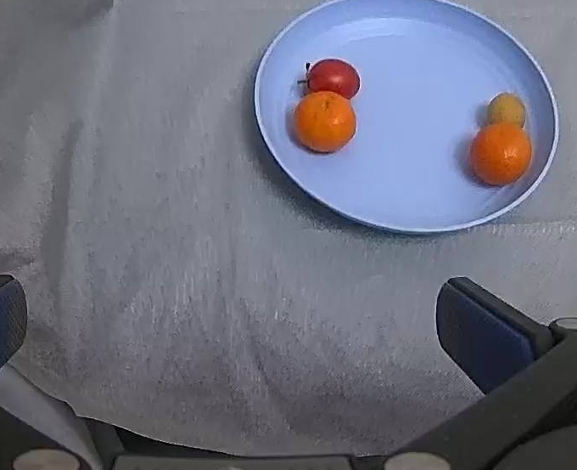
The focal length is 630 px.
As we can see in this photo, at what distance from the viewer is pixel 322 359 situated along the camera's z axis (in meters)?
0.33

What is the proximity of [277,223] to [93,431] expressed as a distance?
156mm

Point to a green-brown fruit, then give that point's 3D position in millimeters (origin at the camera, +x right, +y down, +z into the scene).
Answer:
(506, 110), at (140, -74, 379)

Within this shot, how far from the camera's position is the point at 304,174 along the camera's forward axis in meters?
0.38

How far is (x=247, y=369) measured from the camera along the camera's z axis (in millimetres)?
331

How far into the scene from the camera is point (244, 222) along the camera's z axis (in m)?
0.37

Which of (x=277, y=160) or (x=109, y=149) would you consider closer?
(x=277, y=160)

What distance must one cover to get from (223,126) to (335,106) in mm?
77

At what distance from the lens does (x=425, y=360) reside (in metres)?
0.33

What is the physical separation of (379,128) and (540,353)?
1.015ft

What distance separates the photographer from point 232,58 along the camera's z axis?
1.422ft

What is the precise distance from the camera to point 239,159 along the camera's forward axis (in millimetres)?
388

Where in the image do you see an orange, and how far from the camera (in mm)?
[324, 121], 370 mm

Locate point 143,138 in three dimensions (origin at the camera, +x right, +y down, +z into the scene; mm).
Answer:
(-94, -62, 401)

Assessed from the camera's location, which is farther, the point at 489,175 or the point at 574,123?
the point at 574,123

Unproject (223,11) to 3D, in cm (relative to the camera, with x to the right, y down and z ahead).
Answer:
(-4.9, -17.0, 46.0)

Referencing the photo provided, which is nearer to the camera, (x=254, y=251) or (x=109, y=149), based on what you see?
(x=254, y=251)

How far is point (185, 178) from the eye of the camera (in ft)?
1.26

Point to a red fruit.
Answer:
(335, 78)

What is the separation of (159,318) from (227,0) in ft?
0.85
